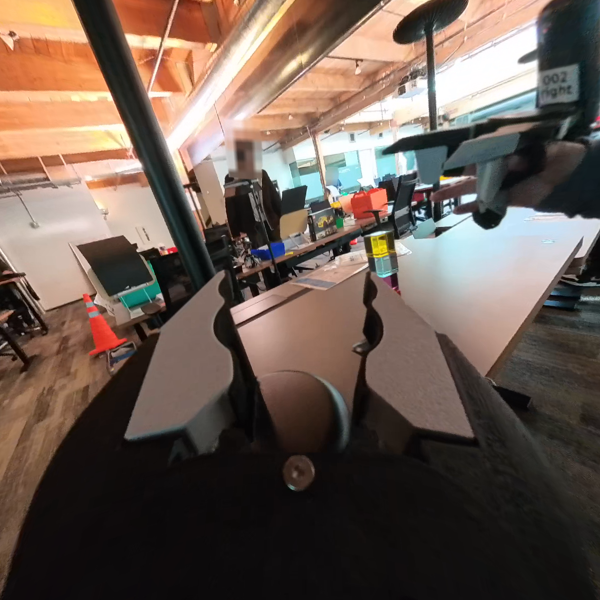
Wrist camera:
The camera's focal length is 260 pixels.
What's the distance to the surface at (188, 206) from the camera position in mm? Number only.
255

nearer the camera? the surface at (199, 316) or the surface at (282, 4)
surface at (199, 316)

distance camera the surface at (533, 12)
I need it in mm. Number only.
3758

